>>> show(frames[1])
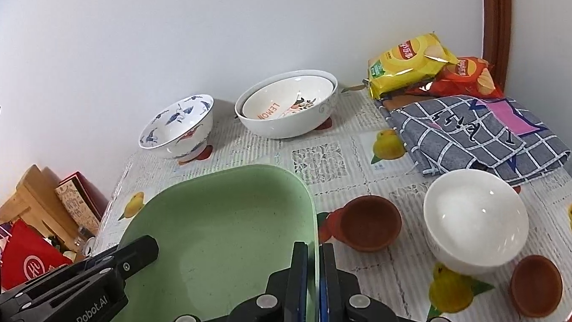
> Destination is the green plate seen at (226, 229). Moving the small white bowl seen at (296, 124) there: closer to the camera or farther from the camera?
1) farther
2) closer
2)
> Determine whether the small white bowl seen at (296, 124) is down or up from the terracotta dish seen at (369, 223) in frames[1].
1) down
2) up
2)
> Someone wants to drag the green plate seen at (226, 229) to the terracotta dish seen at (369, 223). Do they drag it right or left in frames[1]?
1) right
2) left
1)
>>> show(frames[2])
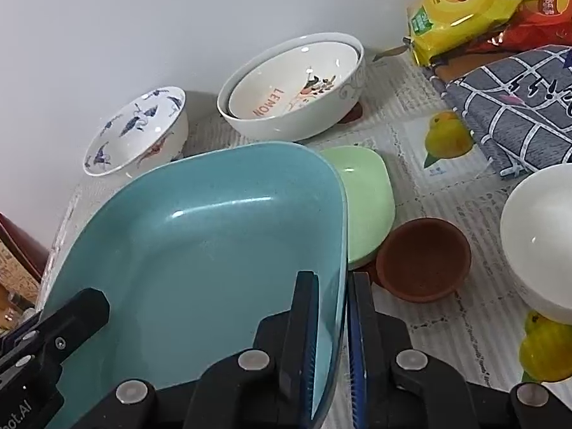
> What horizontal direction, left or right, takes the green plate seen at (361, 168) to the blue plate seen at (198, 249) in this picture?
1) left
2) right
1)
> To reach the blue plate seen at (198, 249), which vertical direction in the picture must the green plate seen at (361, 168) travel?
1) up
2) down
2)
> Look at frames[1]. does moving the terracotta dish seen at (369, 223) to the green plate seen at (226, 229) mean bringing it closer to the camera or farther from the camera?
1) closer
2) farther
1)
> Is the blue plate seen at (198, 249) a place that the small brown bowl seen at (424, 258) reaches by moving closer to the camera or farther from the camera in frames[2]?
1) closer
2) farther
1)
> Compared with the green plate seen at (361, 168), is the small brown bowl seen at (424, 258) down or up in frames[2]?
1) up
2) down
2)
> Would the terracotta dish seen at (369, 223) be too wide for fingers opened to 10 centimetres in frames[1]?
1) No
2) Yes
1)
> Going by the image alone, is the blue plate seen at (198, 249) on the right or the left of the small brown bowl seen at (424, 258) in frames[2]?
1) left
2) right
1)
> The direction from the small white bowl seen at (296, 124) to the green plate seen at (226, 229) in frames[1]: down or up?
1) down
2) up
1)
